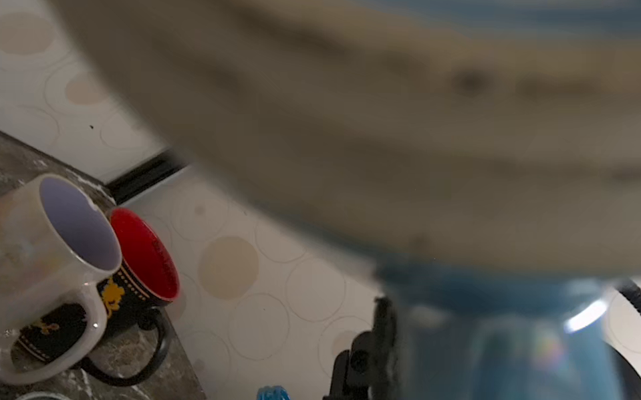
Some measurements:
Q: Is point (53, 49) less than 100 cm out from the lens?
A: yes
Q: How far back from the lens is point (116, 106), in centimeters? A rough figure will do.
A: Its depth is about 73 cm.
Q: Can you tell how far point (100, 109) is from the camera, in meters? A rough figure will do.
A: The camera is 0.72 m from point (100, 109).
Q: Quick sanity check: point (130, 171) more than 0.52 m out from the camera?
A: yes
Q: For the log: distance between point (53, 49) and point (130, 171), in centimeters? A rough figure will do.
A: About 29 cm apart.
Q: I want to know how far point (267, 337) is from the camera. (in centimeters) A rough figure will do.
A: About 78 cm.
